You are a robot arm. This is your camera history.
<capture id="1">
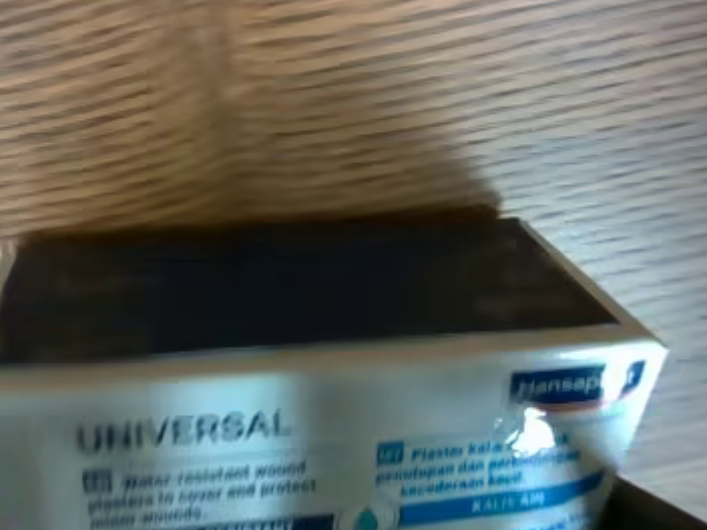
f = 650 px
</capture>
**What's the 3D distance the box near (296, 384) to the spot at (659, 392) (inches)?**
3.9 in.

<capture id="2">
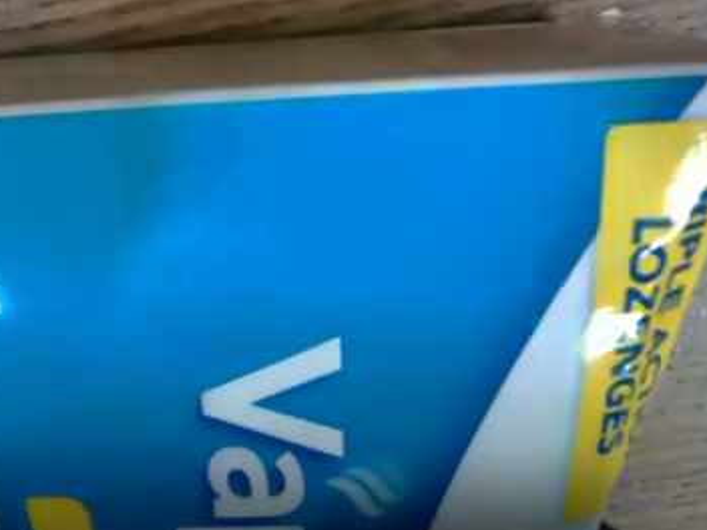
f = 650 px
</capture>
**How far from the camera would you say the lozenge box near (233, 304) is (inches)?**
2.0 in.

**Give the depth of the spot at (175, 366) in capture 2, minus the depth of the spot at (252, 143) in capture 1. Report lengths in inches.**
-1.5 in.

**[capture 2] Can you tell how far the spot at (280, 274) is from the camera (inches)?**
2.0 in.

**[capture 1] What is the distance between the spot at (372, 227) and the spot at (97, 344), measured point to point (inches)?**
1.9 in.

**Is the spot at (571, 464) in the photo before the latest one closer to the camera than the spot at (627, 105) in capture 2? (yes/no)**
No.

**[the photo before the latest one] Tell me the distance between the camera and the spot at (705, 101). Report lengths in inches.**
4.2 in.

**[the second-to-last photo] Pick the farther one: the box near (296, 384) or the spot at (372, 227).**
The spot at (372, 227).

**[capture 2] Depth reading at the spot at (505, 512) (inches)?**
2.5 in.

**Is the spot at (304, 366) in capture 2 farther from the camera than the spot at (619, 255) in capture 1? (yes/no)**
No.

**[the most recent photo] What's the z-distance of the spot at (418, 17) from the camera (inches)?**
2.8 in.

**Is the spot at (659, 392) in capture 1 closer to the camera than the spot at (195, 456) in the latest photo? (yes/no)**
No.

